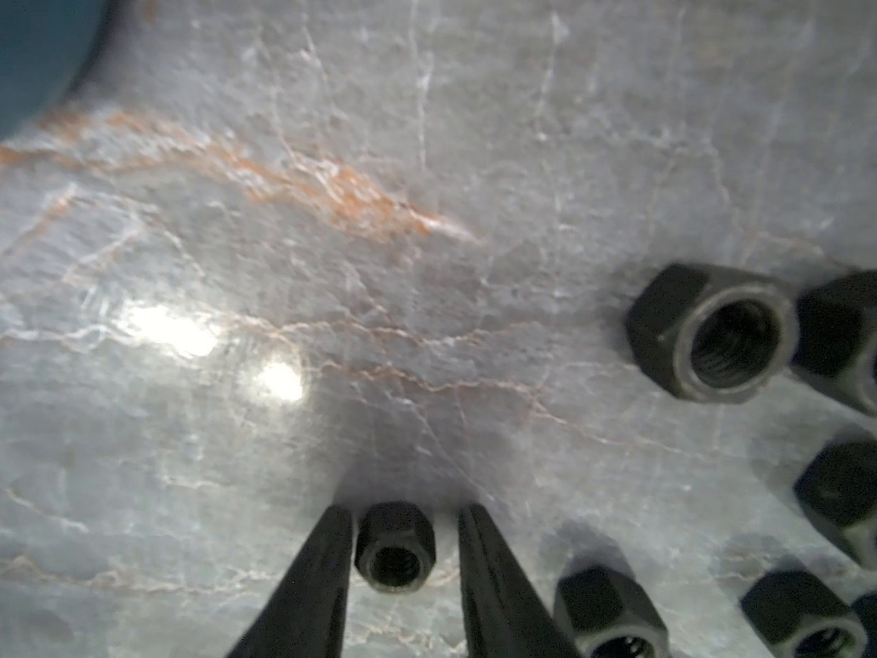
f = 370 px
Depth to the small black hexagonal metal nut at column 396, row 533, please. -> Looks like 8.7 centimetres.
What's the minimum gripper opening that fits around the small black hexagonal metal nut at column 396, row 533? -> About 1.9 centimetres, judging by the image.
